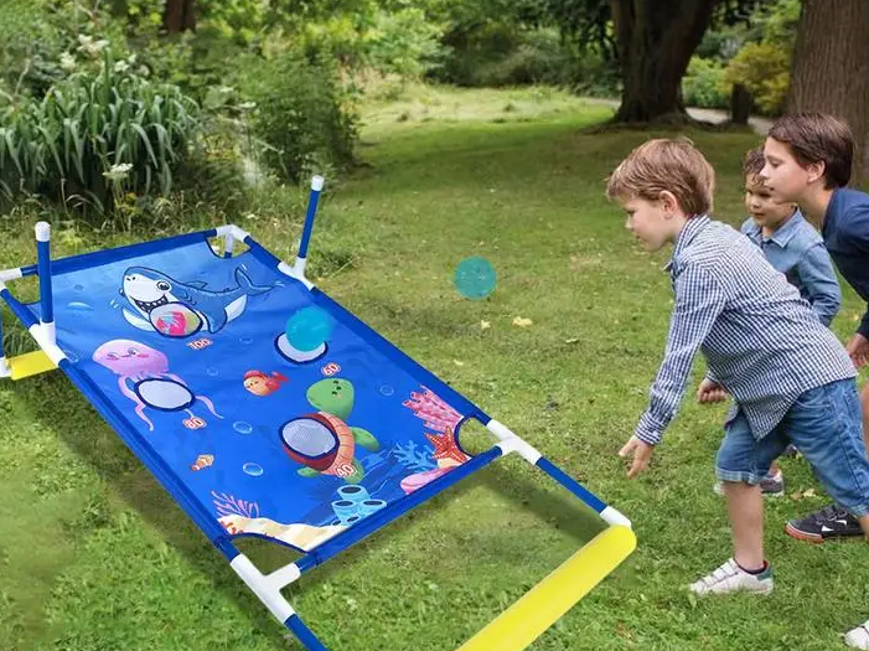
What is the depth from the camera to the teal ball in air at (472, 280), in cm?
590.4
